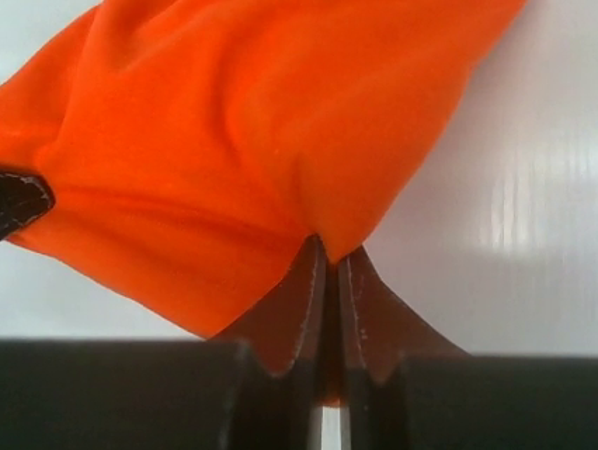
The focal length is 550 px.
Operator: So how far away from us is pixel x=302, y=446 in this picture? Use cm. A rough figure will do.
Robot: 6 cm.
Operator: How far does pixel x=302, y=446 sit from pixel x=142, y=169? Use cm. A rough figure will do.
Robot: 14 cm.
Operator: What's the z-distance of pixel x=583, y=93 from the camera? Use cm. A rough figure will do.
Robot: 21 cm.
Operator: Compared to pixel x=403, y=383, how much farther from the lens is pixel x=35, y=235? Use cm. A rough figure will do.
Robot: 17 cm.
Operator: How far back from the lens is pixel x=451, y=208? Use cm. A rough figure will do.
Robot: 23 cm.
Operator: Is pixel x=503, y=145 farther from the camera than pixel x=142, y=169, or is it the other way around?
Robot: Pixel x=503, y=145.
